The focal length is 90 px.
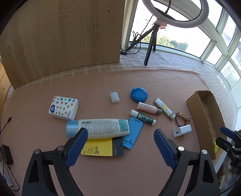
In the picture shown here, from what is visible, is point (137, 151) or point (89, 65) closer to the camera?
point (137, 151)

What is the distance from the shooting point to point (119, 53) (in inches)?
12.61

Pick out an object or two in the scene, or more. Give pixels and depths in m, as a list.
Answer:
- yellow card [98, 148]: 0.179 m
- white lotion bottle [99, 128]: 0.187 m

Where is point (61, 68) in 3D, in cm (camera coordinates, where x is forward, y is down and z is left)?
(28.3, -13.0, 22.6)

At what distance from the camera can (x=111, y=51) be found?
0.988 ft

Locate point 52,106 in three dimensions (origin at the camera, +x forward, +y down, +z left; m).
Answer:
(0.191, 0.008, 0.179)

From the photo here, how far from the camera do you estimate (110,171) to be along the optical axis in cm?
16.5

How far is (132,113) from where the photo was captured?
0.761 ft

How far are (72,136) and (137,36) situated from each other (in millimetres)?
451

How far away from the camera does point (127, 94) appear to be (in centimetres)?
27.4

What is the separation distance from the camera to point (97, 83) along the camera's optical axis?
27.9 cm

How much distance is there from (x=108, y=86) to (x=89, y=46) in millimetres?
159

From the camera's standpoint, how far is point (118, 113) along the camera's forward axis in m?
0.24

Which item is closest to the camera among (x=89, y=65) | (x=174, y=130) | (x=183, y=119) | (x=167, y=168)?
(x=167, y=168)

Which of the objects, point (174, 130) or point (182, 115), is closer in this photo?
point (174, 130)

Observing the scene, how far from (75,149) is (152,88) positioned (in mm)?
290

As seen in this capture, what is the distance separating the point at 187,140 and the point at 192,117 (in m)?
0.10

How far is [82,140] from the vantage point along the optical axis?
9.2cm
